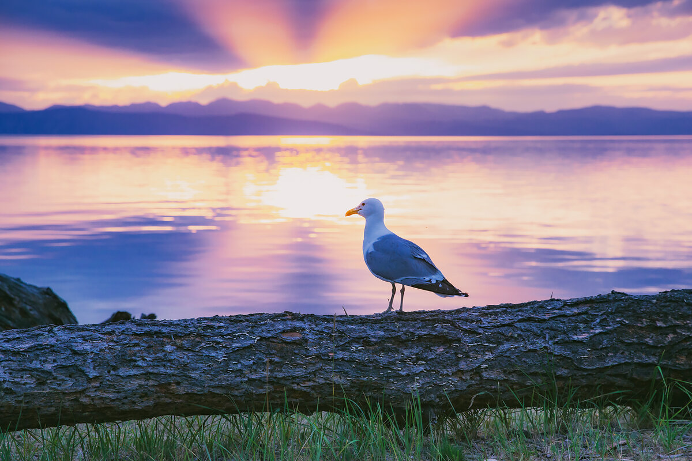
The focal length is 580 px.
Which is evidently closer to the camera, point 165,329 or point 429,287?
point 165,329

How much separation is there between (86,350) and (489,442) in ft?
11.4

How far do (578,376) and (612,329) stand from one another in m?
0.54

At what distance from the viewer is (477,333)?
5.05m

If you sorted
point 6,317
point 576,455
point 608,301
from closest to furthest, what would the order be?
point 576,455, point 608,301, point 6,317

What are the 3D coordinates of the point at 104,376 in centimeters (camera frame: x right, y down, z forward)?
(-189, 114, 450)

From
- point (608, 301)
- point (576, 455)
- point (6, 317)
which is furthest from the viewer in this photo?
point (6, 317)

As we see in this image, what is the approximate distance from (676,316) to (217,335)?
13.3ft

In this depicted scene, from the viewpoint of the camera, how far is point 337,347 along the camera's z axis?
483 cm

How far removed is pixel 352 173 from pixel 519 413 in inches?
1497

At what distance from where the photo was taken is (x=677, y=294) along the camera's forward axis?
209 inches

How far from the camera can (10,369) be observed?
4.46 metres

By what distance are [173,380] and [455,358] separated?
2323 mm

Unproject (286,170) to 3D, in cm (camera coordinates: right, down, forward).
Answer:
(-499, -504, 4866)

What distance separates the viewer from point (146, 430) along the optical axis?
4.92 metres

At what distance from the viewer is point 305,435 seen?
4.88 metres

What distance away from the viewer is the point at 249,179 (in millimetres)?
39562

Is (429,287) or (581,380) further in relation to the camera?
(429,287)

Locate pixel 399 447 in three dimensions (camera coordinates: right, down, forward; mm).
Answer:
(452, 1838, 4875)

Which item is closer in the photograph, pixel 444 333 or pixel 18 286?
pixel 444 333

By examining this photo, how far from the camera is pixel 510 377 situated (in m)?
4.91

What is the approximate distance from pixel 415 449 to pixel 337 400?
30.6 inches

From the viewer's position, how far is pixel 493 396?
4.93m
